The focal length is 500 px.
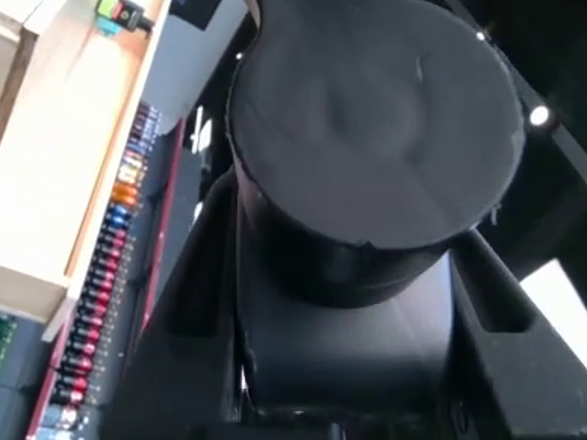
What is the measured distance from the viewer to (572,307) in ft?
8.999

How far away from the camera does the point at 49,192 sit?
98.5 cm

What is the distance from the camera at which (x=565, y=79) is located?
342.9cm

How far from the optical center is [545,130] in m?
3.313

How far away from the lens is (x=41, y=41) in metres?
0.570

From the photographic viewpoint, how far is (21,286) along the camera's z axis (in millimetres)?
805

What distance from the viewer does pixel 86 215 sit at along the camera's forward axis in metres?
1.002

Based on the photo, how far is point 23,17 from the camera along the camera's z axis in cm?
54.5
